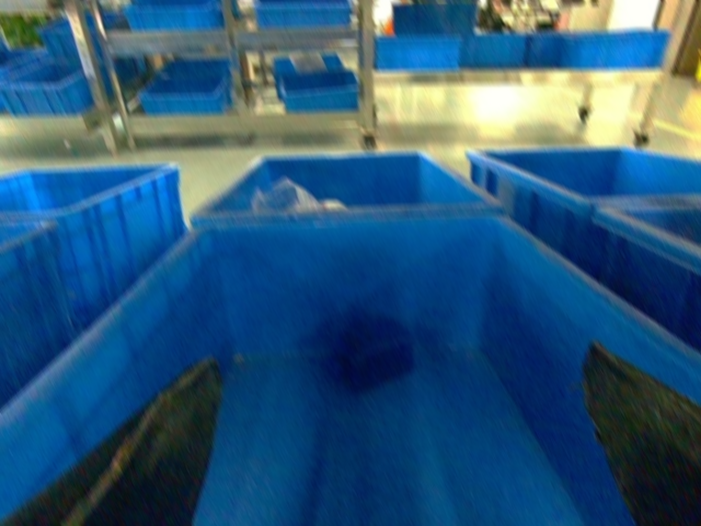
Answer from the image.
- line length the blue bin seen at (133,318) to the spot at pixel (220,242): 18.3 centimeters
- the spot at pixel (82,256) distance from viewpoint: 55.3 centimeters
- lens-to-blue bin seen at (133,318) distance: 28.3 centimeters
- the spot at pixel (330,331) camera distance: 50.5 centimeters
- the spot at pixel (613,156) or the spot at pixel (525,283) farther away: the spot at pixel (613,156)
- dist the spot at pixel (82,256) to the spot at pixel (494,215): 49.7 centimeters
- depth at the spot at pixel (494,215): 46.1 centimeters
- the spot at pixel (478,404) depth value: 42.2 centimeters
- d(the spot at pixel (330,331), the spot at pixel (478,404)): 17.8 centimeters
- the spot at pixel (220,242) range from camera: 45.6 centimeters
